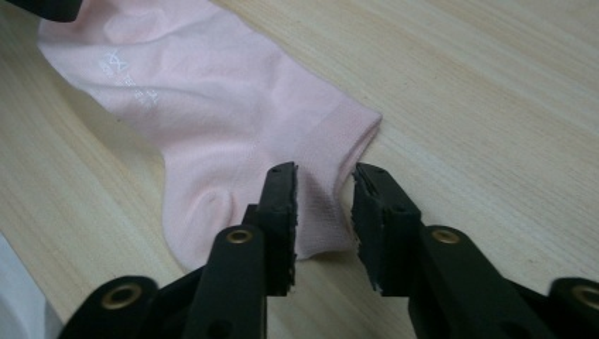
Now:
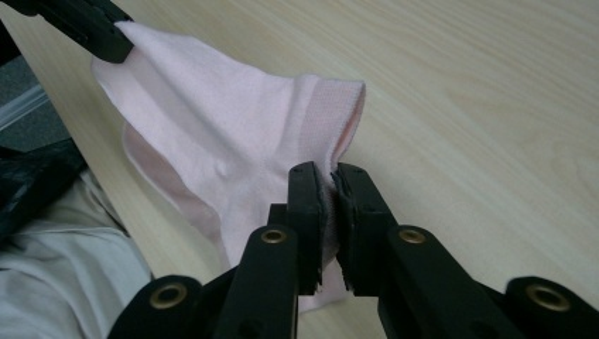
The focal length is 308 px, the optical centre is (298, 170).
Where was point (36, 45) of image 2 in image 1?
out of view
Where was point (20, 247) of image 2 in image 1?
out of view
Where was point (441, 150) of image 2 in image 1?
[458, 39]
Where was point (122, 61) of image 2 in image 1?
moved
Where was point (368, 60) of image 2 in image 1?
out of view
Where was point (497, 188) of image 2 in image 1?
[550, 83]
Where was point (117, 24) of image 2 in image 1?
moved
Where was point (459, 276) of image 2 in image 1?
on the gripper
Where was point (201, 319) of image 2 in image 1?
on the gripper
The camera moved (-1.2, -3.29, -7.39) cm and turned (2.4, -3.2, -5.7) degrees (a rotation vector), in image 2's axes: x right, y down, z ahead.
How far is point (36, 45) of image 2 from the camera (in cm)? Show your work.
Match in image 1: out of view, so can't triangulate
Depth ≈ 30.5 cm
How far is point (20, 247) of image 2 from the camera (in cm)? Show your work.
Match in image 1: out of view, so can't triangulate
Depth ≈ 26.0 cm
